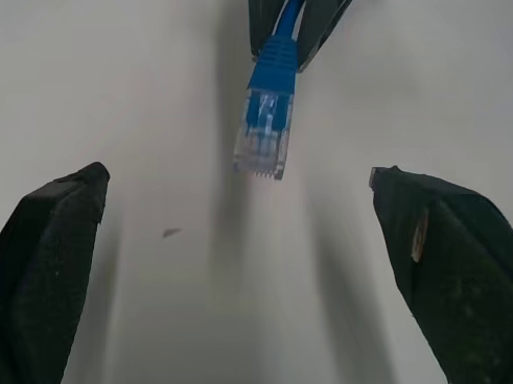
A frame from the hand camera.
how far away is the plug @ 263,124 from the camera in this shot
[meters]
roughly 0.097 m
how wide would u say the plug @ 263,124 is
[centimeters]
roughly 1.1 cm
